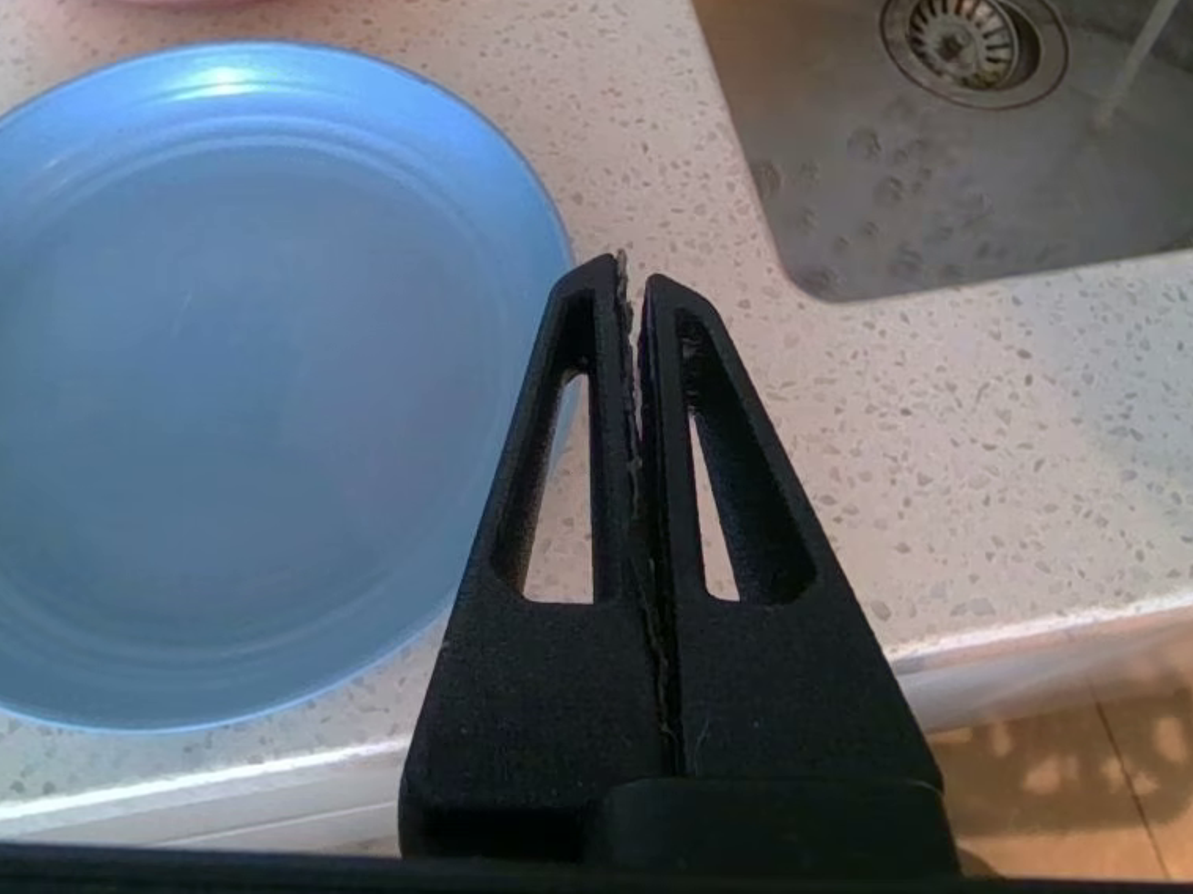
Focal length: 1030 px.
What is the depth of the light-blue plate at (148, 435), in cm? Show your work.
Real size ~ 20.4 cm
Opposite edges: (47, 721), (287, 44)
Size in the image = sqrt((287 - 47)**2 + (721 - 44)**2) = 718 px
Depth = focal length * real size / size in the image = 1030 * 20.4 / 718 = 29.3 cm
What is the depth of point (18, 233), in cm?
31.2
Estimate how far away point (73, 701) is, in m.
0.237
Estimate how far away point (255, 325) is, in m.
0.302
